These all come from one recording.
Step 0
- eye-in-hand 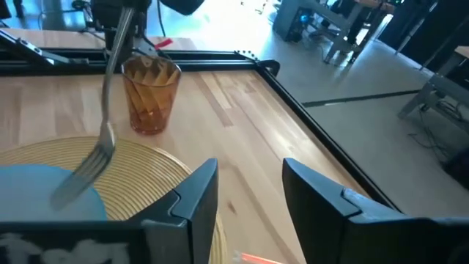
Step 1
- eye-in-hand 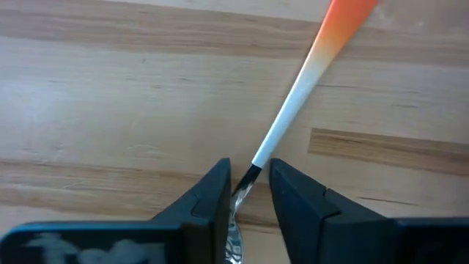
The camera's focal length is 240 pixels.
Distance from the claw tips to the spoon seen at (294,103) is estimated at 35 mm.
